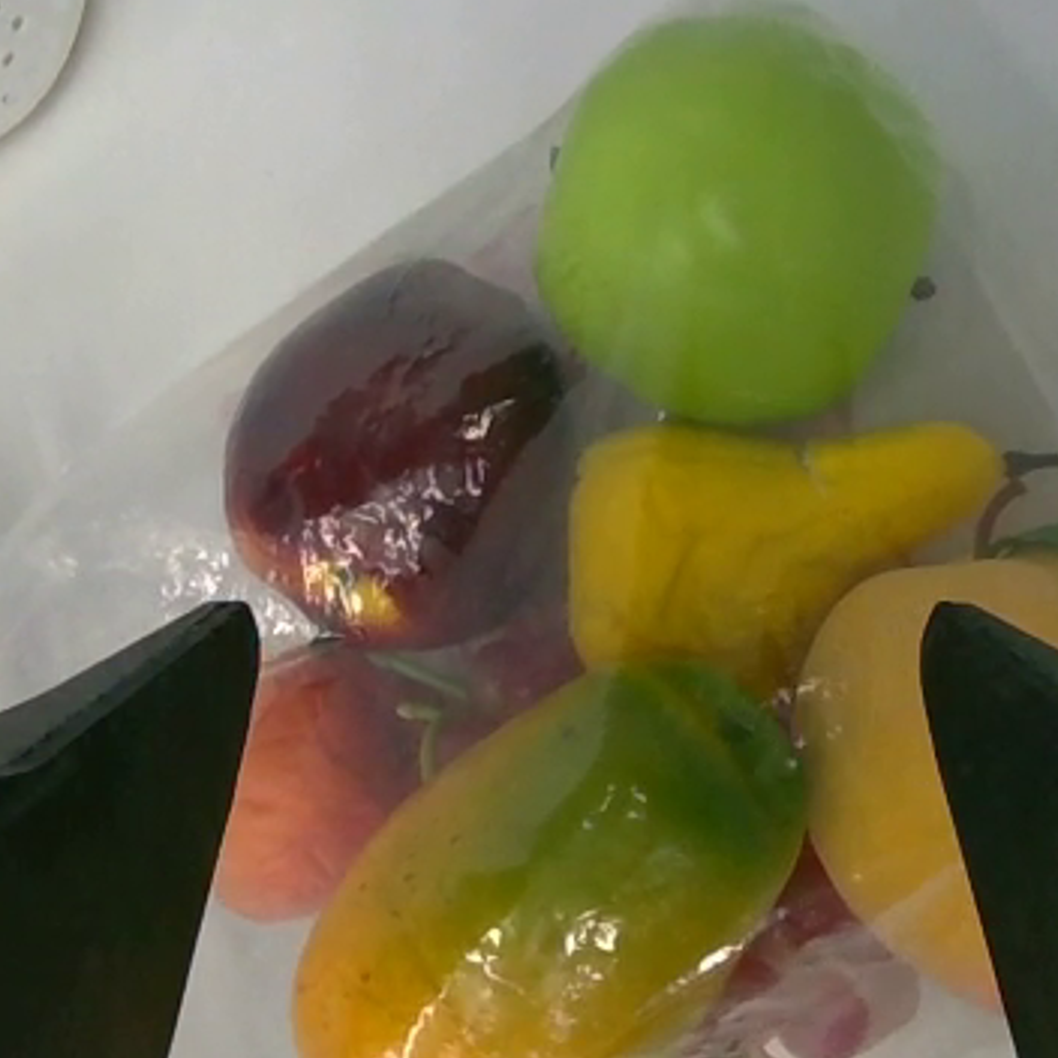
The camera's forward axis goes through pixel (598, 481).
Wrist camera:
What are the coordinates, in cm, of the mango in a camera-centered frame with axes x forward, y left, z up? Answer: (18.1, 0.9, -6.7)
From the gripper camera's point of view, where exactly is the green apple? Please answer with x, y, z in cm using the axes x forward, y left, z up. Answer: (20.0, -2.4, 4.5)
